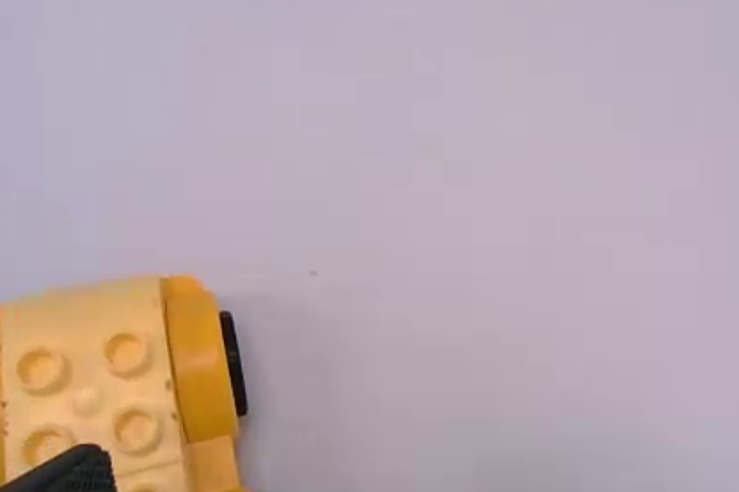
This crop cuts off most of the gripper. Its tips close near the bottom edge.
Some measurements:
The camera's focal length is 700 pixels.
Q: In which direction and by how much should the end effector translate sideways to align with the orange-yellow plastic block build at (x=112, y=366)? I need it in millimetres.
A: 68 millimetres left
Q: Please tell me the depth of the orange-yellow plastic block build at (x=112, y=366) as seen from the camera. I need it in millimetres.
A: about 140 millimetres
